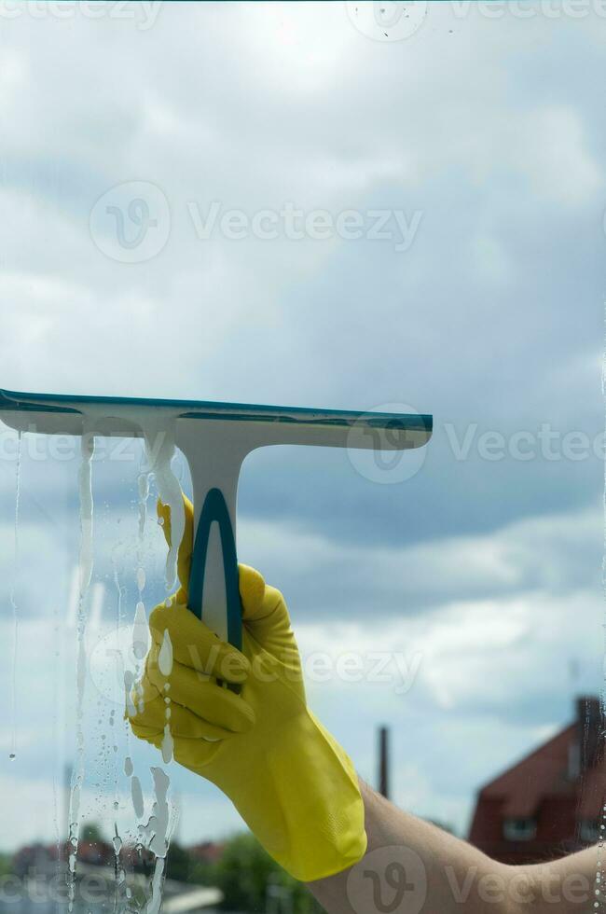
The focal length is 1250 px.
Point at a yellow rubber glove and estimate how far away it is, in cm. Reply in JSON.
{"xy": [253, 726], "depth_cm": 81.9}
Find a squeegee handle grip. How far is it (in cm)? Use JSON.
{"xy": [229, 565], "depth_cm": 78.3}
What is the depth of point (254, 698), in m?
0.822
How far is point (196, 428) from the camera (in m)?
0.803
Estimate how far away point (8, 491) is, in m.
0.962
